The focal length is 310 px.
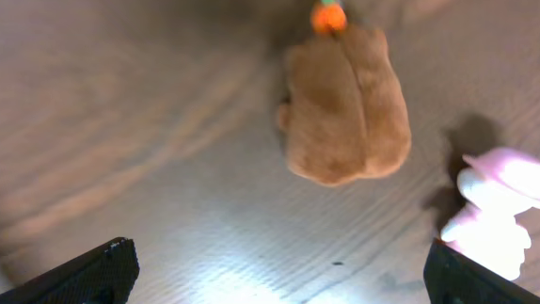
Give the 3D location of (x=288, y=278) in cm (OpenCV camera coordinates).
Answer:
(1.6, 11.0, 26.4)

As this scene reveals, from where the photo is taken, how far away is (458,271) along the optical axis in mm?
77

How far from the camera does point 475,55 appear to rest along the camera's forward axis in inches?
10.26

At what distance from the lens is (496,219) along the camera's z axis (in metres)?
0.238

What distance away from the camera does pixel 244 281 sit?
0.262 metres

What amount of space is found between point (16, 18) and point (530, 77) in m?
0.430

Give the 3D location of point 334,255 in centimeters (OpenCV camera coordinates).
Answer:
(5.7, 9.1, 26.5)

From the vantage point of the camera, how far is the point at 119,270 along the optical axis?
0.087 meters

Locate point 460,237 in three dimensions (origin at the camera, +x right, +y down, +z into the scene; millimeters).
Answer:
(156, 70, 244)

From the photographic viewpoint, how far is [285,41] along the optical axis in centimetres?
25.1

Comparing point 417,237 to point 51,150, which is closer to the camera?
point 51,150

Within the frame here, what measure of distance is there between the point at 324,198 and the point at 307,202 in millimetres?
15

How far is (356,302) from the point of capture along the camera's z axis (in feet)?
0.883

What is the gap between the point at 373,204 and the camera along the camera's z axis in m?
0.264

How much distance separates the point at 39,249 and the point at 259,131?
0.672 ft

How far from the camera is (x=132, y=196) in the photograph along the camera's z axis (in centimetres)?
25.3

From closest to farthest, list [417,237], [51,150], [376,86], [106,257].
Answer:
[106,257]
[376,86]
[51,150]
[417,237]

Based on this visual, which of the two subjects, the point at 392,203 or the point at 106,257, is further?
the point at 392,203

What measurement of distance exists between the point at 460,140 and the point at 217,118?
0.697ft

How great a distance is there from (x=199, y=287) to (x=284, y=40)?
219 millimetres

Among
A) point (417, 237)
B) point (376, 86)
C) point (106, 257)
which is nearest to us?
point (106, 257)

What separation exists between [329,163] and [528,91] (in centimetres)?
21.9

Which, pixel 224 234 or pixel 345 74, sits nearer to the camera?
pixel 345 74
